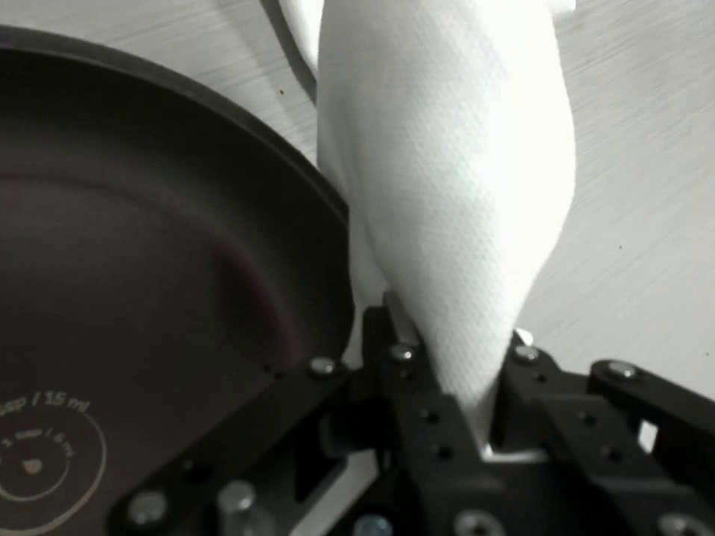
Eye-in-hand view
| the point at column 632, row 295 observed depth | 44 cm |
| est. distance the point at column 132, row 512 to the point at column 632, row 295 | 44 cm |
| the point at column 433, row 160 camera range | 13 cm |
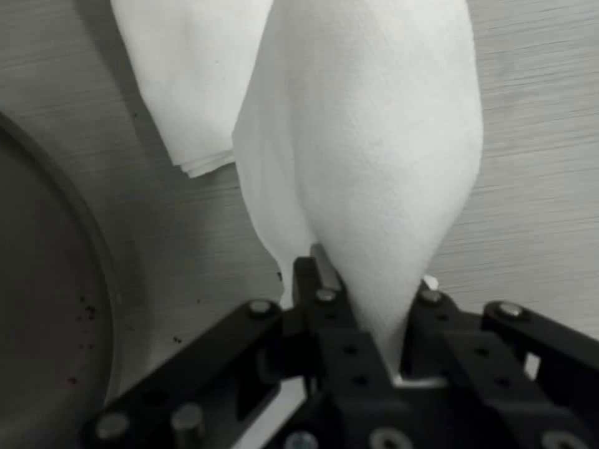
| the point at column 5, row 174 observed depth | 30 cm |
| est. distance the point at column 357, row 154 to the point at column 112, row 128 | 23 cm |
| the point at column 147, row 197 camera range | 31 cm |
